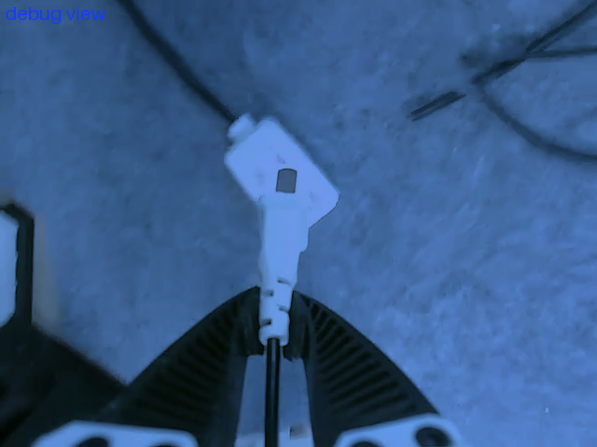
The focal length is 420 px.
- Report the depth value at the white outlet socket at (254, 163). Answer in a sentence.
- Relative to the camera, the white outlet socket at (254, 163) sits at a depth of 18.2 cm.
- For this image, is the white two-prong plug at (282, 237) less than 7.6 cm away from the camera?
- nope
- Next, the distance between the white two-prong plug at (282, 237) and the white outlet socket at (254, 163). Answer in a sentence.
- Between the white two-prong plug at (282, 237) and the white outlet socket at (254, 163), the distance is 6.8 cm.
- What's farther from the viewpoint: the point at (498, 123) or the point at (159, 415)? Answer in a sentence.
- In terms of distance to the camera, between the point at (498, 123) and the point at (159, 415) the larger belongs to the point at (498, 123).
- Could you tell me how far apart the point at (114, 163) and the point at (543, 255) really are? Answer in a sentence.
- From the point at (114, 163) to the point at (543, 255) it is 21.2 cm.
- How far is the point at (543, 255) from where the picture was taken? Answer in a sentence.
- The z-distance from the camera to the point at (543, 255) is 21.1 cm.
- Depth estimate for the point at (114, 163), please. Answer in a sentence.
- The point at (114, 163) appears at a camera distance of 19.6 cm.
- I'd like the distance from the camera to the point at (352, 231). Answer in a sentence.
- From the lens, the point at (352, 231) is about 20.6 cm away.
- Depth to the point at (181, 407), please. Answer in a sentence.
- The range from the camera to the point at (181, 407) is 8.3 cm.
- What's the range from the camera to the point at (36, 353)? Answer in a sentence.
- The point at (36, 353) lies at roughly 21.0 cm from the camera.
